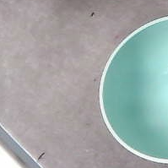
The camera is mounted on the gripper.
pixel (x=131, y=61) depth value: 0.331 m
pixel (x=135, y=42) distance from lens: 0.322 m
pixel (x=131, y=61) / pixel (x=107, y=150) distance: 0.085 m
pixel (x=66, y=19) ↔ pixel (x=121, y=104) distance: 0.140 m
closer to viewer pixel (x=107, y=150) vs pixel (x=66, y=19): pixel (x=107, y=150)
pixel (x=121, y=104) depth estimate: 0.328 m
